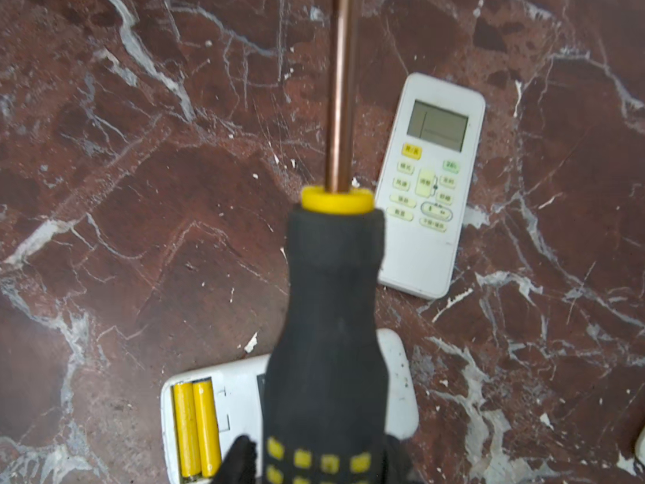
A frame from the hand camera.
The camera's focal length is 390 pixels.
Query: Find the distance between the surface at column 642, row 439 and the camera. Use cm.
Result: Maybe 23.0 cm.
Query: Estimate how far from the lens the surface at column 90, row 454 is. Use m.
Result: It's 0.210 m away.
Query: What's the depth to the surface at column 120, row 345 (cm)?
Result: Somewhere near 22.2 cm.
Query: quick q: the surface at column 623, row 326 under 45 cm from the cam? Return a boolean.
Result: True
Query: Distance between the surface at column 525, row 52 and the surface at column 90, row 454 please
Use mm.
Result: roughly 370 mm
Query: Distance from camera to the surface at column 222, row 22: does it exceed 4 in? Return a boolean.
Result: True
